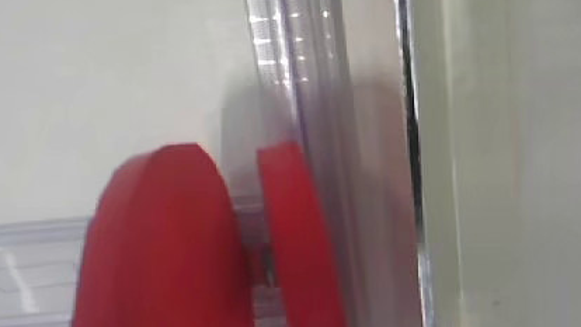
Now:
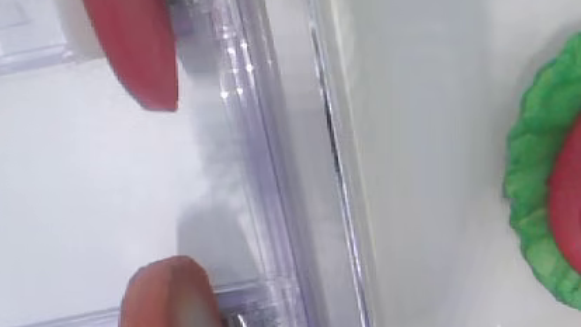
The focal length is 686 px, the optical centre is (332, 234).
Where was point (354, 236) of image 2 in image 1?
out of view
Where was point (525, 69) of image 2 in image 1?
out of view
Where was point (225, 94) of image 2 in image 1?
out of view
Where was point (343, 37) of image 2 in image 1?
out of view
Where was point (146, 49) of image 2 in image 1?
out of view
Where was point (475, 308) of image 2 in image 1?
out of view
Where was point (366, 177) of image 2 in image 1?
out of view
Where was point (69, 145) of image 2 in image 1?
out of view
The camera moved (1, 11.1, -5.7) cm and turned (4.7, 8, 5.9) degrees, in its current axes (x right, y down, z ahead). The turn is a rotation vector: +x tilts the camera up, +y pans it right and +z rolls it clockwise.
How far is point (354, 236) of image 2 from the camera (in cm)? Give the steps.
Same point in image 1: out of view, so can't triangulate
Estimated depth ≈ 26.8 cm
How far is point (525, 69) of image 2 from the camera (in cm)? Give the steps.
Same point in image 1: out of view, so can't triangulate
Estimated depth ≈ 25.6 cm
